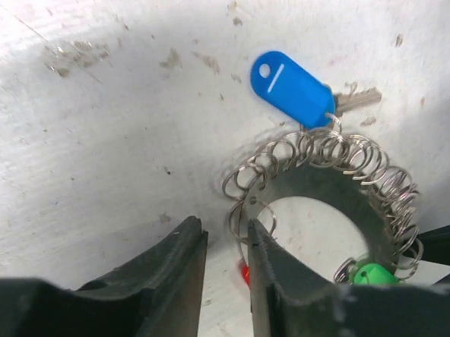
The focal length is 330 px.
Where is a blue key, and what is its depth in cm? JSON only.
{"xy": [285, 85], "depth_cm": 15.1}
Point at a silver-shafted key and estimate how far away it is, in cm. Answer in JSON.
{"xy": [350, 102], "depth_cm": 17.3}
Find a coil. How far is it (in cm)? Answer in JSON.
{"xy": [325, 148], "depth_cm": 17.3}
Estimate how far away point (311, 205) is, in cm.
18.4
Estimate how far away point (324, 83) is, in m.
0.163
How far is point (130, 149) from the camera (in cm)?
13.6
